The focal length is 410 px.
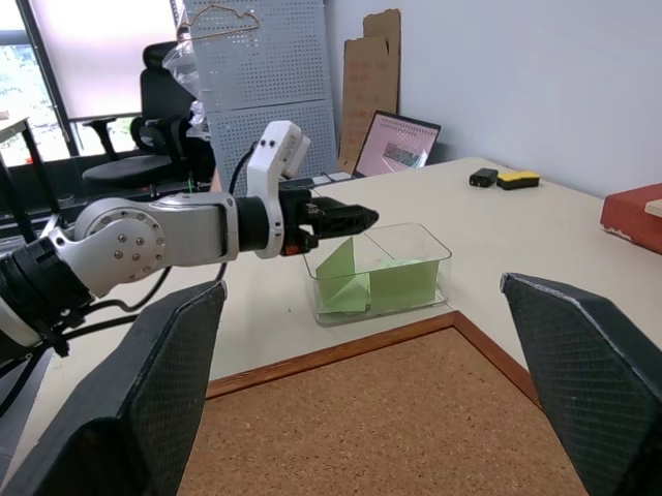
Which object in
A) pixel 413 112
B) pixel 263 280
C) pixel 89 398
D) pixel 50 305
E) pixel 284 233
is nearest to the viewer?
pixel 89 398

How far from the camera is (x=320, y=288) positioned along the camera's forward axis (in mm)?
410

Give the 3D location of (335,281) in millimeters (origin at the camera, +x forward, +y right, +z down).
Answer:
(406, 12, 32)

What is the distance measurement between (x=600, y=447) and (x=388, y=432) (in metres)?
0.243

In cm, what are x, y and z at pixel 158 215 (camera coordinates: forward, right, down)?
(29.8, -12.0, -2.5)

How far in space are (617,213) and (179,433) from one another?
0.608 meters

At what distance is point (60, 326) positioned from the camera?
286 mm

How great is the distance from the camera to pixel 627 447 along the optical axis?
6.2cm

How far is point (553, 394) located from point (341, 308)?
0.344 metres

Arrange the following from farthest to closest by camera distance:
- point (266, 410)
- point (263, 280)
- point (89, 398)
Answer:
1. point (263, 280)
2. point (266, 410)
3. point (89, 398)

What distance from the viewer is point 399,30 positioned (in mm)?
1100

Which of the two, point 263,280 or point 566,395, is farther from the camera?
point 263,280

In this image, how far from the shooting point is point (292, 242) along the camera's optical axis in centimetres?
37.4

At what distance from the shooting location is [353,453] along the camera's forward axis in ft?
0.913

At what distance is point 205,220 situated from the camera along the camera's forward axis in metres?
0.320

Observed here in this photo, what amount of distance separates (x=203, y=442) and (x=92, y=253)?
157mm

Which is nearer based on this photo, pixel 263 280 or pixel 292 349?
pixel 292 349

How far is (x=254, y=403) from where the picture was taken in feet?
1.071

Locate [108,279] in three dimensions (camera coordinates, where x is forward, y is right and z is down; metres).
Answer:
(0.290, -0.153, 0.022)

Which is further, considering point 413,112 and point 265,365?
point 413,112

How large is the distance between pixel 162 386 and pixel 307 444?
250mm

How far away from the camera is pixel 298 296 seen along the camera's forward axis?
473mm

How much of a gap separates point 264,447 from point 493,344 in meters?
0.213
